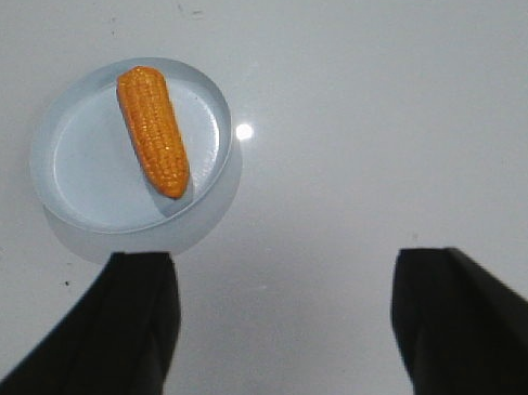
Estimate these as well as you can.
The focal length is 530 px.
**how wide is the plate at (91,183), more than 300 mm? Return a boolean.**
False

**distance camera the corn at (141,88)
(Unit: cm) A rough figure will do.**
Around 48 cm.

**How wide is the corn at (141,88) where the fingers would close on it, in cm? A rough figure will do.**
Around 4 cm.

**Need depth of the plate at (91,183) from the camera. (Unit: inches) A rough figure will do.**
Around 19 in.

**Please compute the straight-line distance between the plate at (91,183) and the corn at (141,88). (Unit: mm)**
Around 97 mm.

